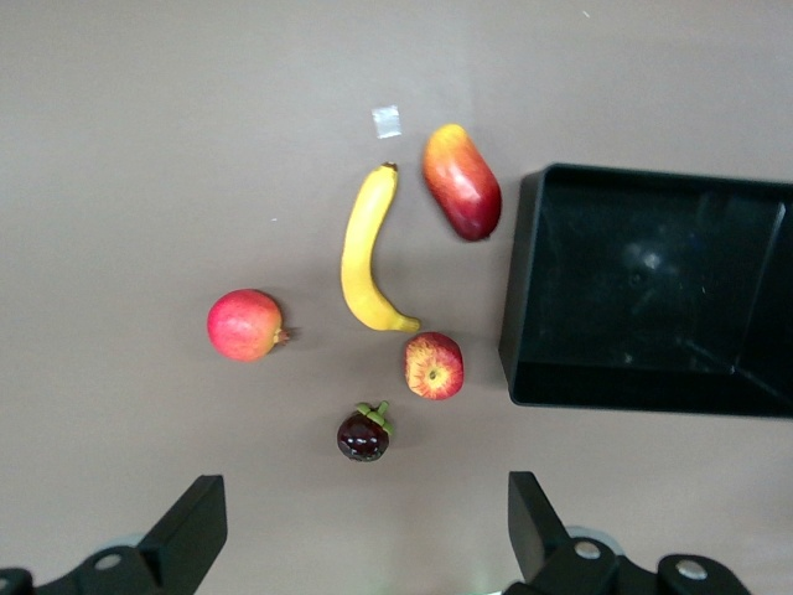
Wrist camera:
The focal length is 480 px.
The width across the apple at column 434, row 356 works out to 63 mm.
The estimated width of the dark purple fruit is 64 mm.
